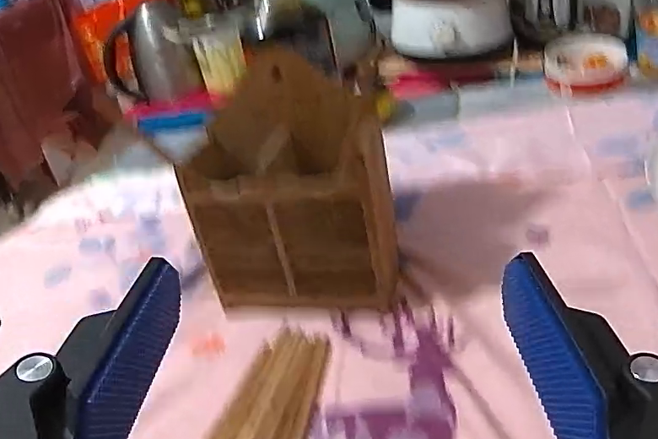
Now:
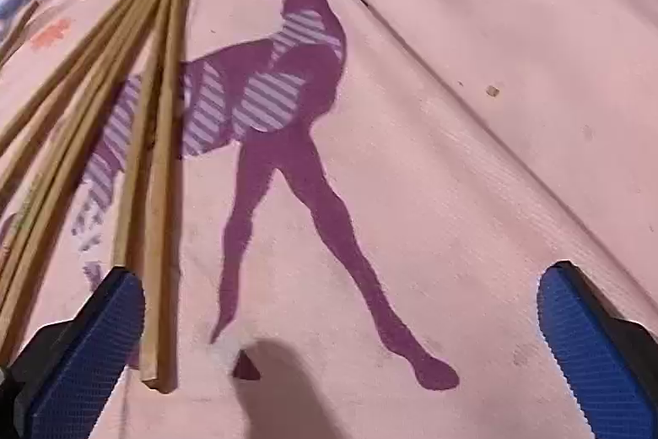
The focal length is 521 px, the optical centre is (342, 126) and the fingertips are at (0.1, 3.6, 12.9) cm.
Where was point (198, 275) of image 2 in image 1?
out of view
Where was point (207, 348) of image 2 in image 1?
out of view
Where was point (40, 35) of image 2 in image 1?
[199, 344]
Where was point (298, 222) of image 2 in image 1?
out of view
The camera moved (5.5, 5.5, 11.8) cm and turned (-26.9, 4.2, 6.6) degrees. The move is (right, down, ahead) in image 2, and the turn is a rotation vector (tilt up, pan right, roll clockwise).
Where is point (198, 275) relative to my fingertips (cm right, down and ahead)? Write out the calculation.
In image 1: out of view, so can't triangulate
Estimated depth: about 14.8 cm
Right of the camera: about -4.3 cm
Down from the camera: about 4.5 cm
From the fingertips = (right, down, depth) - fingertips = (-4.3, 4.5, 14.8) - (0.1, 3.6, 12.9) = (-4.4, 0.9, 1.9) cm
If I closed now, would that point be between the fingertips? no
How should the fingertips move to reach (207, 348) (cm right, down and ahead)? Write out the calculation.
In image 1: out of view, so can't triangulate
Estimated depth: about 13.1 cm
Right of the camera: about -3.7 cm
Down from the camera: about 6.1 cm
From the fingertips = (right, down, depth) - fingertips = (-3.7, 6.1, 13.1) - (0.1, 3.6, 12.9) = (-3.8, 2.5, 0.2) cm
If I closed now, would that point be between the fingertips? no
